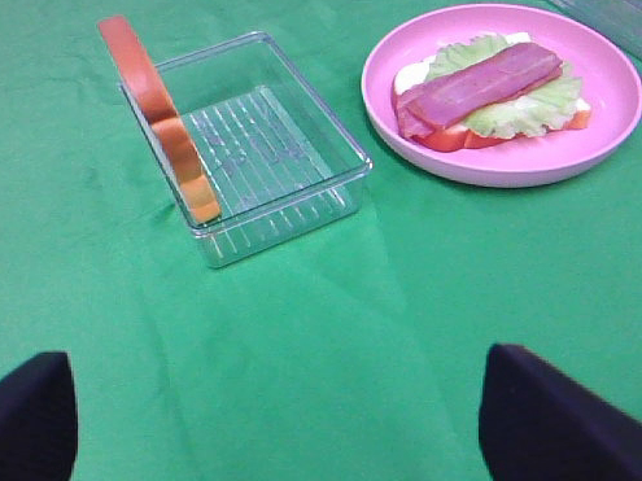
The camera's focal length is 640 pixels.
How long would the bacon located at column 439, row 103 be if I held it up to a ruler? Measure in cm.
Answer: about 13.1 cm
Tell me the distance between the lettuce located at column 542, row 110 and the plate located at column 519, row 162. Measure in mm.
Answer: about 44 mm
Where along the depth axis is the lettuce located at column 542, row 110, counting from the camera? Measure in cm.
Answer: about 48.7 cm
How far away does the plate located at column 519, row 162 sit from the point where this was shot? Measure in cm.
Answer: about 48.3 cm
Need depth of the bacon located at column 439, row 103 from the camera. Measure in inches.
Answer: about 19.3 in
